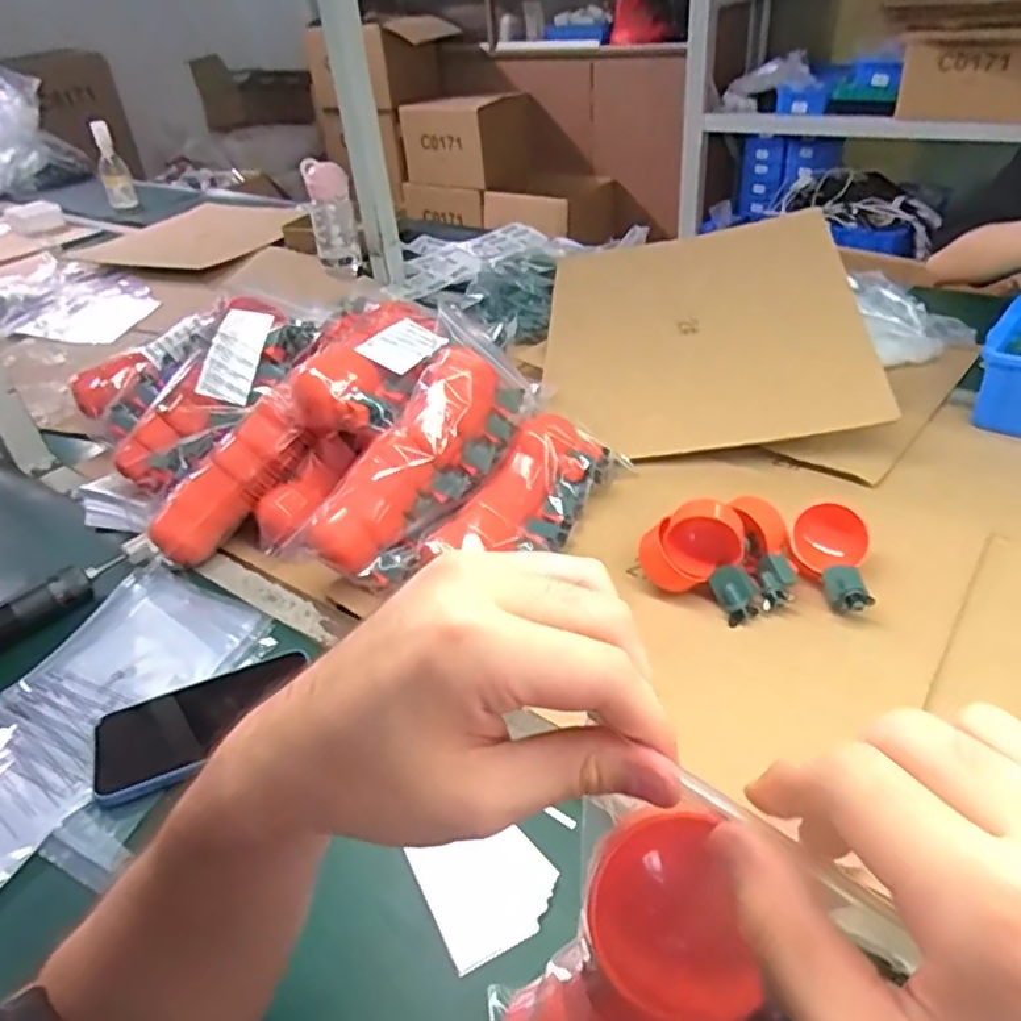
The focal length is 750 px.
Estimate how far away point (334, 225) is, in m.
1.29
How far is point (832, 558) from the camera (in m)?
0.58
